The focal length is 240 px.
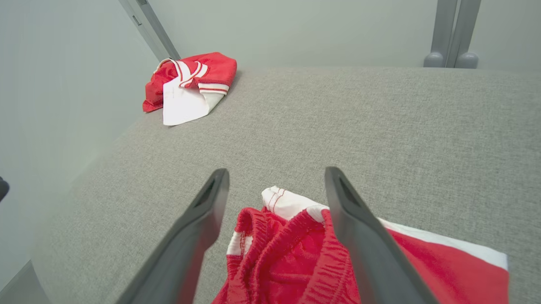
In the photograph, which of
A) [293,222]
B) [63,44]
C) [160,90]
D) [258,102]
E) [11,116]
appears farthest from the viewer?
[63,44]

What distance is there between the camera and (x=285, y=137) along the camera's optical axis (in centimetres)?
30.1

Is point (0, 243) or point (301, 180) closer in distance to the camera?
point (301, 180)

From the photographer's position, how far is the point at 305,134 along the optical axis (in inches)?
11.56

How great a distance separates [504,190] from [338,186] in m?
0.183

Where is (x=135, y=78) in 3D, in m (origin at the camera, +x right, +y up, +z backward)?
(-0.504, 0.278, -0.891)

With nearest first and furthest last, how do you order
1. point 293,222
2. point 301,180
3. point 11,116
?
point 293,222 < point 301,180 < point 11,116

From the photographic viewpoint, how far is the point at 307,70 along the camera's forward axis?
42.5cm

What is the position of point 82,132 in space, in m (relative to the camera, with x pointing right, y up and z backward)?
(-0.623, 0.065, -0.777)

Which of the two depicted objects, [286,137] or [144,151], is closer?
[286,137]

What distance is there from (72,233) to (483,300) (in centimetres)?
44.5

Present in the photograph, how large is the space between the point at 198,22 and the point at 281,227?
0.892m

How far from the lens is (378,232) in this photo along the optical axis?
7.2 centimetres

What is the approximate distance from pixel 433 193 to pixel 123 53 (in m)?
0.995

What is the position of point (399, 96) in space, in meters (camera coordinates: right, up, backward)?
(0.159, 0.069, -0.297)

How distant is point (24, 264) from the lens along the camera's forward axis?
2.273 ft

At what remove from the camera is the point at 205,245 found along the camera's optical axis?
7.9cm

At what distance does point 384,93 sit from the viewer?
308 millimetres

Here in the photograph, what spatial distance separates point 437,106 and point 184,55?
3.352 feet

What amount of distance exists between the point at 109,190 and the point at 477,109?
48.2 cm

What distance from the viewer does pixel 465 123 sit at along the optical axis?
23.9 cm

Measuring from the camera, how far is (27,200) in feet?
2.234

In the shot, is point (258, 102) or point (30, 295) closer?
point (258, 102)
